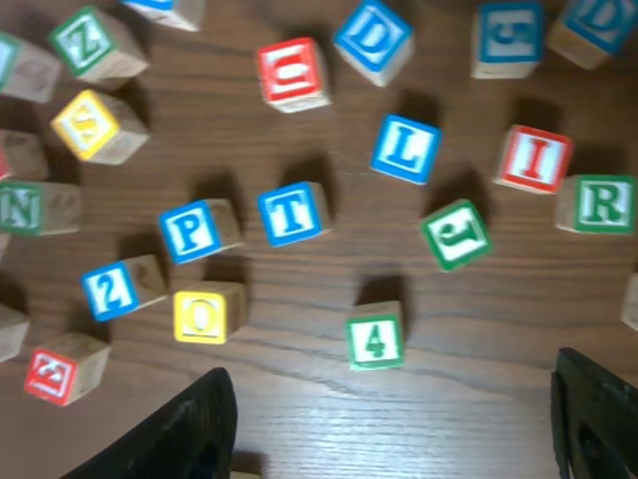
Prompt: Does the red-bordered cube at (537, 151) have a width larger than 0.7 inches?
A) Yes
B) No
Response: A)

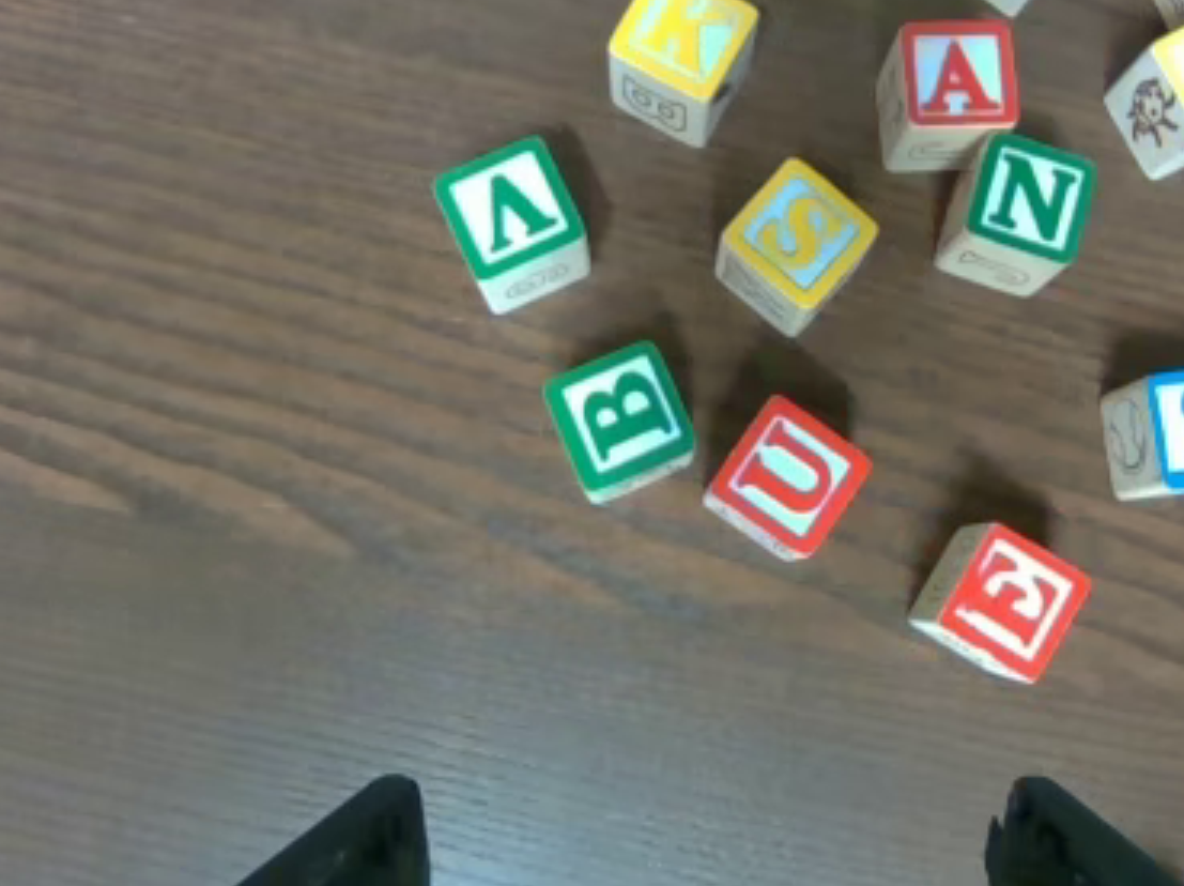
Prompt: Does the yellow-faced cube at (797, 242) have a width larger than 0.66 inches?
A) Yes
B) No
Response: A)

